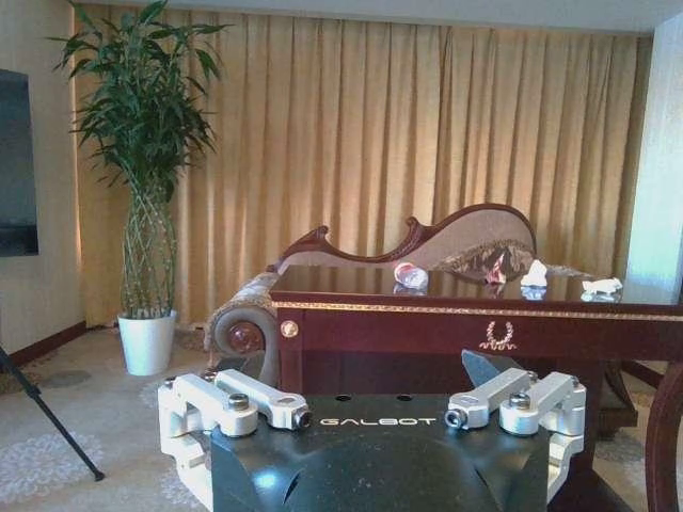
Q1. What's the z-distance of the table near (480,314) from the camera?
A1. 108.1 centimetres

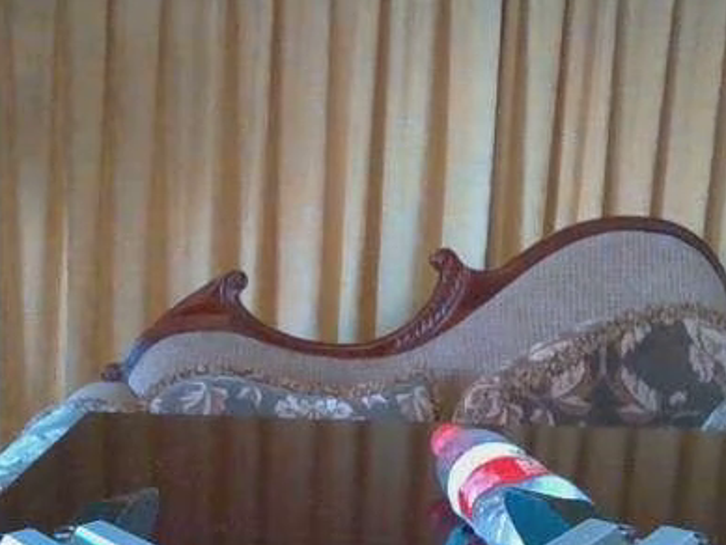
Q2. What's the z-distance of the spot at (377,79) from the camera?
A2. 247.9 centimetres

